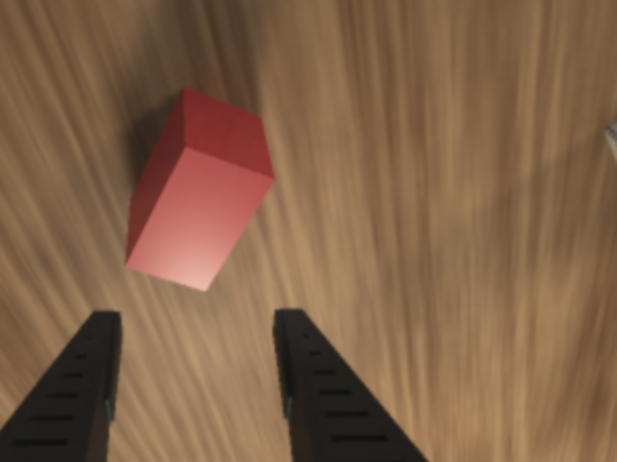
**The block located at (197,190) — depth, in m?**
0.162

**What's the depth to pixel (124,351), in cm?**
24.2

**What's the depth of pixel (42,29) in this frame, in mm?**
160

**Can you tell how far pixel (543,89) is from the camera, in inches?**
7.9

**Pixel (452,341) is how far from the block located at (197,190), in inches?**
5.7

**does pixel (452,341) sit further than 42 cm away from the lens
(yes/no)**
No.

